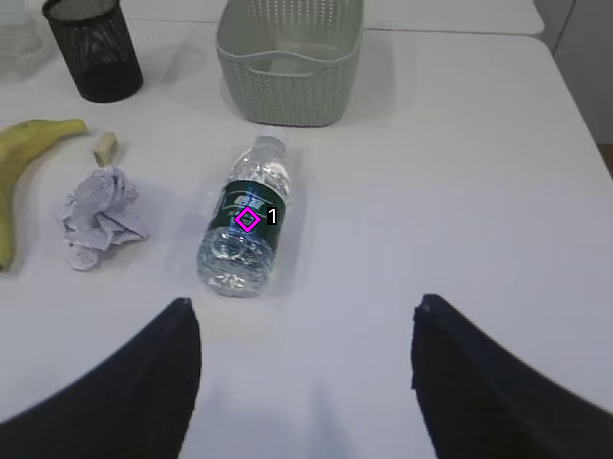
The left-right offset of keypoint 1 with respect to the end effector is 4.1 centimeters left.
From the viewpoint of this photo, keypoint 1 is 37.8 centimeters away.
